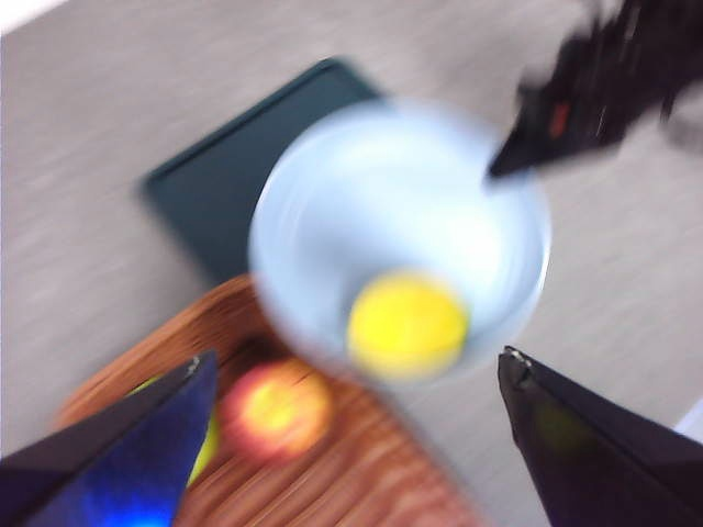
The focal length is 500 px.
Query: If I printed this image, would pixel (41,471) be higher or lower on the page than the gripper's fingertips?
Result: lower
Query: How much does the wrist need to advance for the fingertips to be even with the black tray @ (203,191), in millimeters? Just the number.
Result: 389
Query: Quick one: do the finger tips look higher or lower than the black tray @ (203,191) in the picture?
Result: lower
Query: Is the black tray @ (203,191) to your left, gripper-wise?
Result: yes
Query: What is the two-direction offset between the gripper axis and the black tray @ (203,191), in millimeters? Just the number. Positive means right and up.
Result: (-159, -37)
